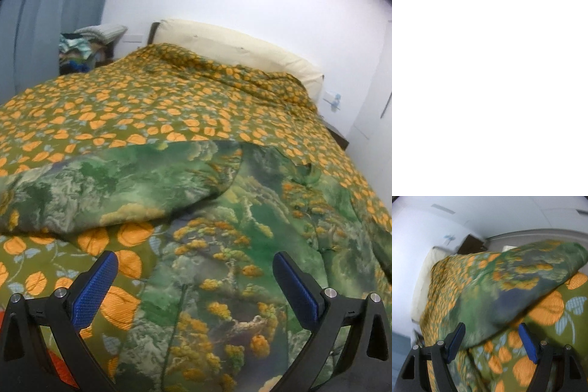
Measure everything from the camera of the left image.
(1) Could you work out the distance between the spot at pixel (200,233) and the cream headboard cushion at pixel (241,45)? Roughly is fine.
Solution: The direct distance between the spot at pixel (200,233) and the cream headboard cushion at pixel (241,45) works out to 173 centimetres.
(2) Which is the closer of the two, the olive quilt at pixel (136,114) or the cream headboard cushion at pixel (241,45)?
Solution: Comparing the olive quilt at pixel (136,114) with the cream headboard cushion at pixel (241,45), the nearer to the camera is the olive quilt.
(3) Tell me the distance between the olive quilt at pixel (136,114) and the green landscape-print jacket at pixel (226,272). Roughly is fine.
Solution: The 3D distance between the olive quilt at pixel (136,114) and the green landscape-print jacket at pixel (226,272) comes to 47 centimetres.
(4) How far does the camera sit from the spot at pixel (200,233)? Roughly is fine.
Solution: The image puts the spot at pixel (200,233) at a depth of 25 centimetres.
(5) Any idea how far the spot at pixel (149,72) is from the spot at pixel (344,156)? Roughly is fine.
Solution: As the crow flies, the spot at pixel (149,72) to the spot at pixel (344,156) is 134 centimetres.
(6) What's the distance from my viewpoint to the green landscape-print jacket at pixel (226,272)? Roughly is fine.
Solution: In this image, the depth of the green landscape-print jacket at pixel (226,272) is roughly 21 centimetres.
